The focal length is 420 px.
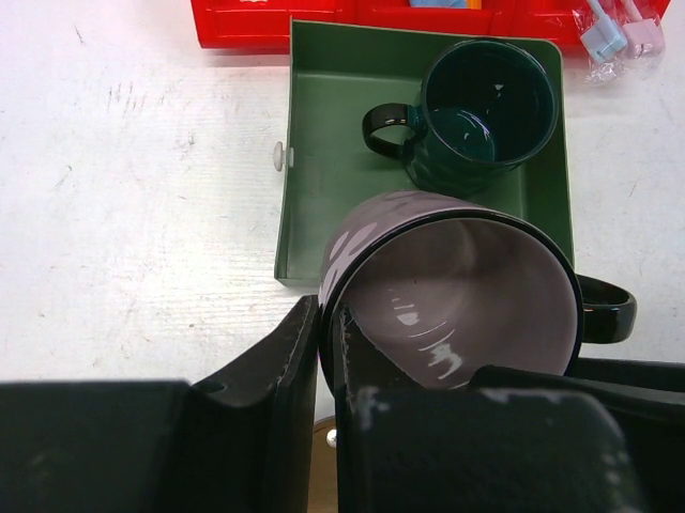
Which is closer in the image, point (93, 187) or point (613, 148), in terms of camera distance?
point (93, 187)

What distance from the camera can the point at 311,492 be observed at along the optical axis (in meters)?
0.093

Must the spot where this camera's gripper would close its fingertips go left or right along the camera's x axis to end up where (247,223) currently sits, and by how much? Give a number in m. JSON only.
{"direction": "left", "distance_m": 0.067}

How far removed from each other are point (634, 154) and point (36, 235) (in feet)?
1.614

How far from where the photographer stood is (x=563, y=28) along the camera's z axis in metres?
0.328

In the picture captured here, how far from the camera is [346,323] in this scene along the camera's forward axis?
11.6 cm

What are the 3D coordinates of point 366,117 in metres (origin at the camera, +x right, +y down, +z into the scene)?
(0.017, -0.096, 0.279)

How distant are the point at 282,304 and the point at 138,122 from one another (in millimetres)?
187

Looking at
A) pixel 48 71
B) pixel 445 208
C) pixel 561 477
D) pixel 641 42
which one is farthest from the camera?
pixel 48 71

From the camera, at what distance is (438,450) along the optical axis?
0.030 m

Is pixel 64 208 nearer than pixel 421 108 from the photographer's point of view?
No

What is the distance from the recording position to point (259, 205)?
33.2 centimetres

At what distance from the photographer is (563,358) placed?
0.480 ft

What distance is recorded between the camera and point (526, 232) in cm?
13.2

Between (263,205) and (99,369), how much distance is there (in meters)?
0.171

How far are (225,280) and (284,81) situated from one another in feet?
0.563

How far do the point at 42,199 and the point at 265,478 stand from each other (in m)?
0.352

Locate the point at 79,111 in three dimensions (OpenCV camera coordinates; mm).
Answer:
(-209, -120, 334)

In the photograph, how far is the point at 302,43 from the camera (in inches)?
12.32

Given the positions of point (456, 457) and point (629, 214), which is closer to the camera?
point (456, 457)

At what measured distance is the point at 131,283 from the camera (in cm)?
31.6

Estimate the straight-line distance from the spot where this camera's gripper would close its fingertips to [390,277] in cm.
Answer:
5.2

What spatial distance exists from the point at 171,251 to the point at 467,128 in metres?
0.252

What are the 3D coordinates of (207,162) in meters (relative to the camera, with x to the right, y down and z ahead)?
(-0.106, -0.078, 0.334)

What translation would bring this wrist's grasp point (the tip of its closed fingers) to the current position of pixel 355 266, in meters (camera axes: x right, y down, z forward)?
(0.010, -0.015, -0.020)

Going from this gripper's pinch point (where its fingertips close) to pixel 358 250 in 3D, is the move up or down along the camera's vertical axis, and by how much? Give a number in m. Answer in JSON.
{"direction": "up", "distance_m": 0.020}

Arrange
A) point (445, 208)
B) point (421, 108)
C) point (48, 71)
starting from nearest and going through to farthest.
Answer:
point (445, 208)
point (421, 108)
point (48, 71)
